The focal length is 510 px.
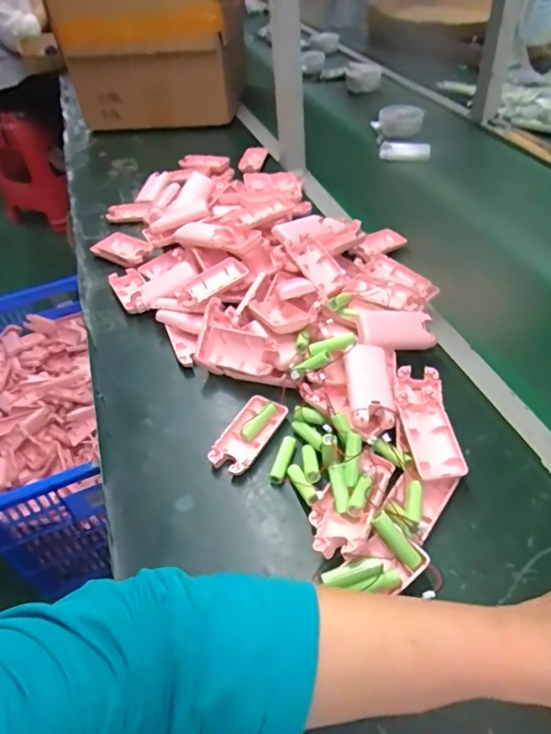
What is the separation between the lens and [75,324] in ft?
4.635

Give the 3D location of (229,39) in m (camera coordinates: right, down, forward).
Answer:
(-0.089, -0.637, 0.990)

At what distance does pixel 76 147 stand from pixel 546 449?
1136 mm

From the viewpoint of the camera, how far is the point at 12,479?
1063mm

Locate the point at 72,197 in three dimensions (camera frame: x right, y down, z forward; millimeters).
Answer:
(-392, -327, 984)

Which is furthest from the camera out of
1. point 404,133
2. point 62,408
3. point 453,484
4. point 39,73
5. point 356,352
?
point 39,73

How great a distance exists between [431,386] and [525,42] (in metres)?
1.036

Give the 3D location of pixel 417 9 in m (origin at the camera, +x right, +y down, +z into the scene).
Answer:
(0.373, -0.941, 1.341)

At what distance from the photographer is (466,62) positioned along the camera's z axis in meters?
1.269

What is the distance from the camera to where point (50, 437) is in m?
1.220

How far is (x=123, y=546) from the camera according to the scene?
0.462 meters

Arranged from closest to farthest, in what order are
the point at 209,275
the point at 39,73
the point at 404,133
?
the point at 209,275
the point at 404,133
the point at 39,73

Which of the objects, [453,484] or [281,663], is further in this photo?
[453,484]

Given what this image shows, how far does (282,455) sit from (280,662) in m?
0.233

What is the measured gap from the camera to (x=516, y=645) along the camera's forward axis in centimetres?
27.6

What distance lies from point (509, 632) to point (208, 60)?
1.087 m

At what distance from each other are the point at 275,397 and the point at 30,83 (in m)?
1.835

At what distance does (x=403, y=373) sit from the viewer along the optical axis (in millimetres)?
534

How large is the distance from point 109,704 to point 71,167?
1056mm

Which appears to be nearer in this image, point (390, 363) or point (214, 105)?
point (390, 363)

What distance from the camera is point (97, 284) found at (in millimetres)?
763

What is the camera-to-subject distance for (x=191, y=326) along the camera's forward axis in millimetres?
639

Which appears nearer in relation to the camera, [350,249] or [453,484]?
[453,484]
